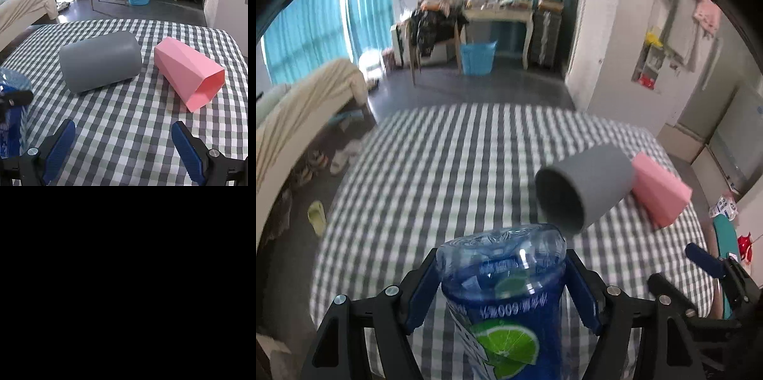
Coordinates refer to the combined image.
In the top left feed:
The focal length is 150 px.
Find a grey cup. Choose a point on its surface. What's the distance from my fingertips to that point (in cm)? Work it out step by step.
Where the fingertips would meet: at (125, 122), depth: about 12.9 cm
Grey cup: at (99, 61), depth: about 18.2 cm
Ahead = object depth - fingertip depth = 18.2 - 12.9 = 5.3 cm
Right of the fingertips: about -3.0 cm
Down from the fingertips: about -6.1 cm
Straight-line distance = sqrt(ahead^2 + right^2 + down^2) = sqrt(5.3^2 + (-3.0)^2 + (-6.1)^2) = 8.6 cm
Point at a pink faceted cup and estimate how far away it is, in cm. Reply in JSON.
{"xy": [190, 73], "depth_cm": 15.1}
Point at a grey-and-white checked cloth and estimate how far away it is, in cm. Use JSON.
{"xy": [124, 125], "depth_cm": 17.9}
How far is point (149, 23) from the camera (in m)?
0.335
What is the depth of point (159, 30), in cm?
30.9
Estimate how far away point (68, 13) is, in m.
1.973
